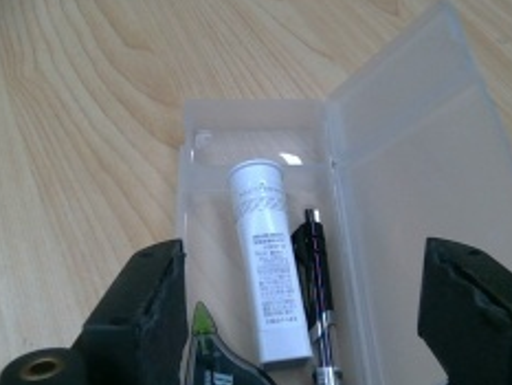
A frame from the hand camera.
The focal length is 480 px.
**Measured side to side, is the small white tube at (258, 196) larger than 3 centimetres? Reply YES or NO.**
NO

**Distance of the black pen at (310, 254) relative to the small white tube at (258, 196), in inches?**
1.3 inches

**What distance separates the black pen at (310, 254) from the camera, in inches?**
8.3 inches

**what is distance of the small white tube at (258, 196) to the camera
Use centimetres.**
21.1 centimetres

